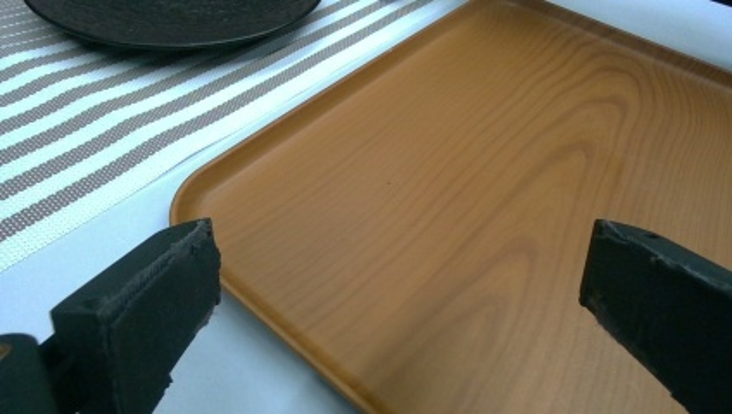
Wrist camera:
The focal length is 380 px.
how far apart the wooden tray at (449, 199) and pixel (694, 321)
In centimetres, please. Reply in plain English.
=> The 3D distance between the wooden tray at (449, 199) and pixel (694, 321) comes to 13.8cm.
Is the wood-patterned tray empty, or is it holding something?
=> It appears empty.
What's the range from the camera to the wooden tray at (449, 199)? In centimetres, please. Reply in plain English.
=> The wooden tray at (449, 199) sits 19.8cm from the camera.
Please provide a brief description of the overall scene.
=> A brown tray with a wood-grain pattern rests on a pale surface, beside a striped mat with a round black dish on it. Two dark gripper fingers extend into the view from the lower left and right.
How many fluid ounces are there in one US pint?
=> 16 US fluid ounces
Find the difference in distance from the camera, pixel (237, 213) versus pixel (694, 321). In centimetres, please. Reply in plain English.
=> Behind pixel (694, 321), at a greater camera distance, sits pixel (237, 213), by 11.5cm.
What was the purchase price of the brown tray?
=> The price of the tray cannot be determined from the photo.
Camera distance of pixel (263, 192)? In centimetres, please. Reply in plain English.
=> The range from the camera to pixel (263, 192) is 18.7cm.
